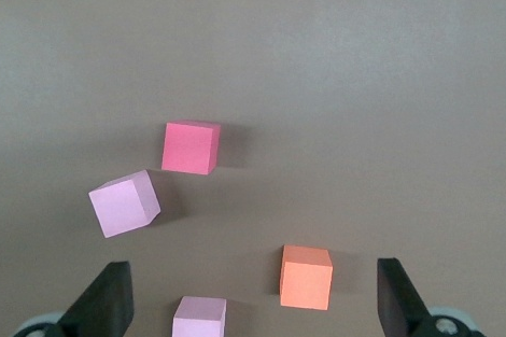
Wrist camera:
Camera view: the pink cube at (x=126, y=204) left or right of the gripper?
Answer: Horizontally, the pink cube at (x=126, y=204) is offset from the gripper to the left.
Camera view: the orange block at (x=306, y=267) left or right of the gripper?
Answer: Horizontally, the orange block at (x=306, y=267) is offset from the gripper to the right.
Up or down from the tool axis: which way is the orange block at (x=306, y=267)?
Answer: In the gripper frame, the vertical direction toward the orange block at (x=306, y=267) is down.
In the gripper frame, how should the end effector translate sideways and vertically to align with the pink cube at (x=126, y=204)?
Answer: In the gripper's frame, pointing the fingers straight at the pink cube at (x=126, y=204) calls for a shift of 185 mm to the left and 97 mm down.
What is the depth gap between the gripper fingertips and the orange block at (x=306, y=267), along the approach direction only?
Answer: The along-axis distance from the fingertips to the orange block at (x=306, y=267) works out to 354 mm.
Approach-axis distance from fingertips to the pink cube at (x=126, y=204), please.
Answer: Only counting the approach direction, the pink cube at (x=126, y=204) is forward of the fingertip plane by 356 mm.
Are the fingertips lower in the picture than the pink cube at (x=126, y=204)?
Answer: Yes.
